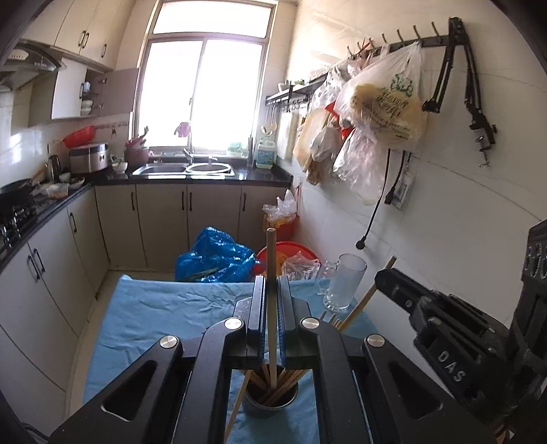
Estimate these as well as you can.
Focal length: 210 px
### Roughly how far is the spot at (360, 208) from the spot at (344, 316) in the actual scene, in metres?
0.426 metres

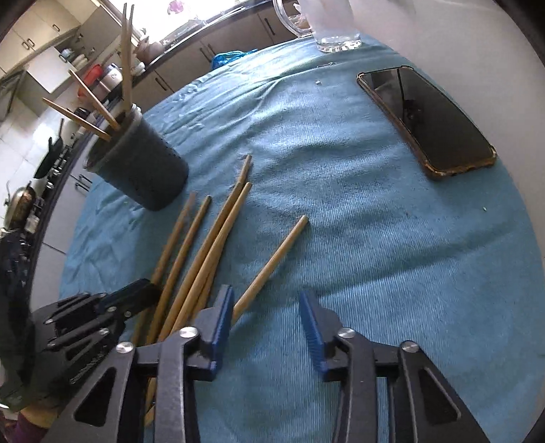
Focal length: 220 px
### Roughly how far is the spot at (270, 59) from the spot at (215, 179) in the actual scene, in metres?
0.289 metres

